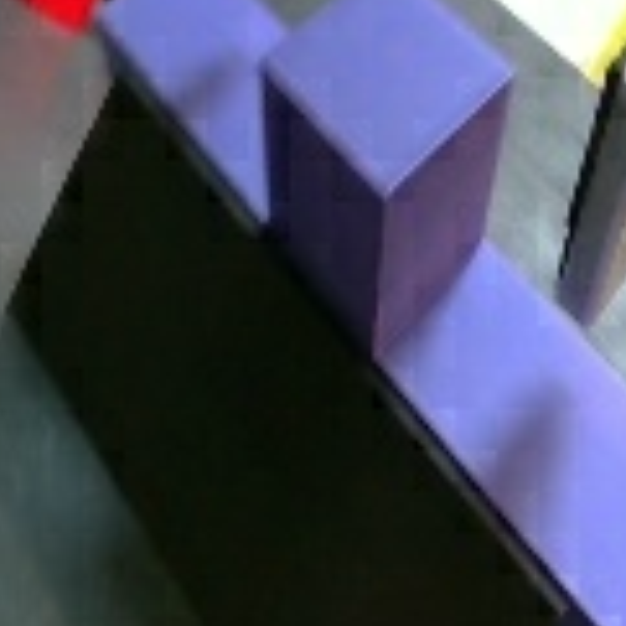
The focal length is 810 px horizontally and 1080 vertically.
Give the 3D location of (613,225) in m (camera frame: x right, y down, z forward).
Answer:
(0.043, -0.009, 0.113)

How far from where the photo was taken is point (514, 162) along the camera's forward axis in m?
0.444

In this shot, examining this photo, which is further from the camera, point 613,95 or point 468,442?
point 468,442

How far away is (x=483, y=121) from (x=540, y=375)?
3.7cm

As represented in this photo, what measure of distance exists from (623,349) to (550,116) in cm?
12.4

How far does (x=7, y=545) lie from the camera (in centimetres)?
13.5

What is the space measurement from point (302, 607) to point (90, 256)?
0.072m

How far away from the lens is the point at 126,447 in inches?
6.52

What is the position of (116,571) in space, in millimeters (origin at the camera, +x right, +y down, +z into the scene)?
(-35, 35, 149)

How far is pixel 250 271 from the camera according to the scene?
15.5 centimetres

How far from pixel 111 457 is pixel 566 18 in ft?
1.827

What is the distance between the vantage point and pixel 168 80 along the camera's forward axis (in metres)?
0.175

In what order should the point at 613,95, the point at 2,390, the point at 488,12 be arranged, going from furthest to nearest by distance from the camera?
the point at 488,12 > the point at 2,390 > the point at 613,95

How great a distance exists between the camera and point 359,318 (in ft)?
0.464

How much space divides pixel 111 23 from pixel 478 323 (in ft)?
0.320

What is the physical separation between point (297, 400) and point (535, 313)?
0.045 meters

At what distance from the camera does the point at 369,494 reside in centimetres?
14.0

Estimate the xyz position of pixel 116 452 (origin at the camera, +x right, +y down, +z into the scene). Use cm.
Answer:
(-3.9, 2.1, 16.7)

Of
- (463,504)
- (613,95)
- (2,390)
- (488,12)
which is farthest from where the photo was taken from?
(488,12)

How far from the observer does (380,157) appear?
12.1cm

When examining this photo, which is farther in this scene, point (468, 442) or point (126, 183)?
point (126, 183)

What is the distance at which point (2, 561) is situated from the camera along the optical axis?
13.3cm

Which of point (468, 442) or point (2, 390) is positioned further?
point (2, 390)
